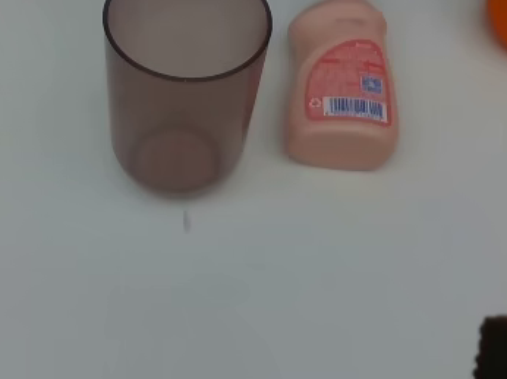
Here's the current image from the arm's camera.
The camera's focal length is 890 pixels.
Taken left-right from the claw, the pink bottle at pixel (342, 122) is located 75 mm to the right.
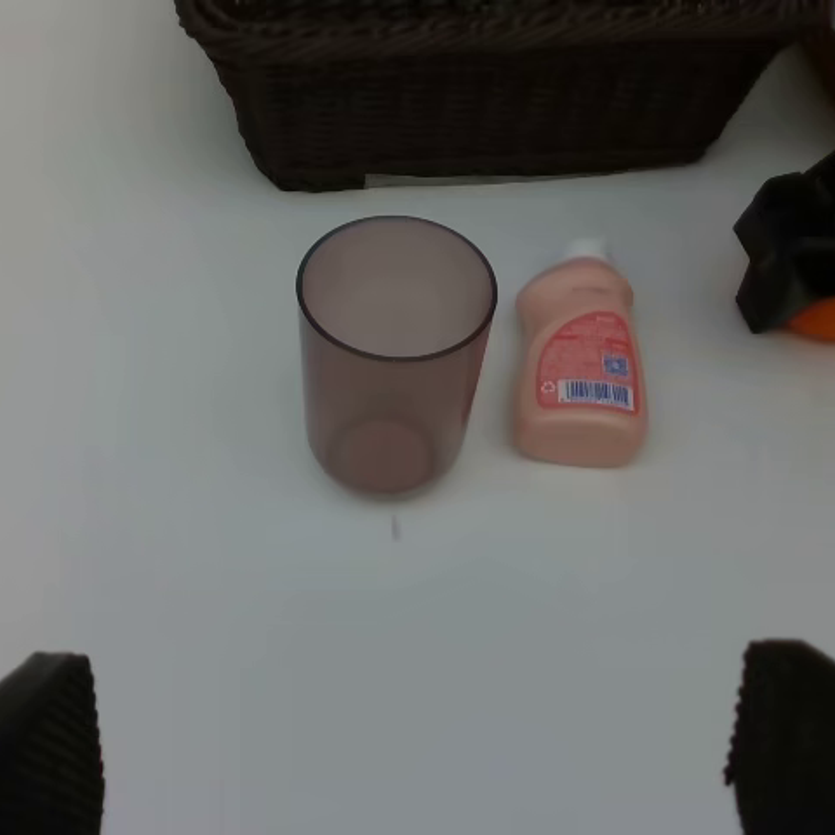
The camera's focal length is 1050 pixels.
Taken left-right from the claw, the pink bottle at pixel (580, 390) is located 76 mm to the right.
